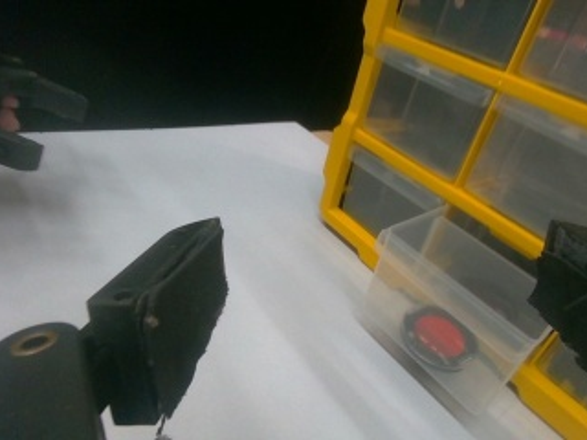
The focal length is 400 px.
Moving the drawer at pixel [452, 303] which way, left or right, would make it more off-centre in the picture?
Right.

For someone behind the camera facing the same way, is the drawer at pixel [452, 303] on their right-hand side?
Yes.

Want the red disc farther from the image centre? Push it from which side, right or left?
Left.

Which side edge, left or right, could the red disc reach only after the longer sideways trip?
Left.

